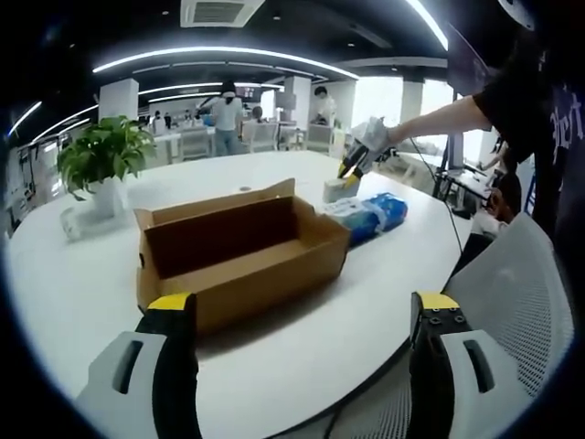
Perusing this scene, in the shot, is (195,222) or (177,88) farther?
(177,88)

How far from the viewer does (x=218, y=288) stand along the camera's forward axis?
0.173 meters

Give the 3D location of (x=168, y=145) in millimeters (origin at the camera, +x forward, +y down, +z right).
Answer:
(2490, -1082, -2156)

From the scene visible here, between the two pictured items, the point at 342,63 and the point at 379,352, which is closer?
the point at 379,352

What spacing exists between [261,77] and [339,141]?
13.293ft

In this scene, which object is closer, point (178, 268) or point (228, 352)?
point (228, 352)

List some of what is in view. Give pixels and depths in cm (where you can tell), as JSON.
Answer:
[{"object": "packs", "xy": [370, 216], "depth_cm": 41.2}, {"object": "white table", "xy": [366, 293], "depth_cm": 28.3}, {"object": "potted plant", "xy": [102, 160]}, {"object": "brown shoe box", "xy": [239, 256], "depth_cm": 33.5}, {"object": "white mesh chair", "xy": [526, 302]}]

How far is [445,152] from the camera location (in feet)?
2.762

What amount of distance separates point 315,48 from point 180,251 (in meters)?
5.298

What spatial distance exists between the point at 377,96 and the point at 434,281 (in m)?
5.970

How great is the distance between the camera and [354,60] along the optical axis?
3696mm

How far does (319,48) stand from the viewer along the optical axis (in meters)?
3.505

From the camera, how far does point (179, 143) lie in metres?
2.597

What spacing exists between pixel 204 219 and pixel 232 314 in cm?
15.8

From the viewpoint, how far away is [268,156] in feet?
3.589

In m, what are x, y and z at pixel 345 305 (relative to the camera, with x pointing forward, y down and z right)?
(0.262, 0.139, 0.067)

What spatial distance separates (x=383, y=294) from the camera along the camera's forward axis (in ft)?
0.916

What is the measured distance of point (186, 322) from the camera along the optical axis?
0.227 ft
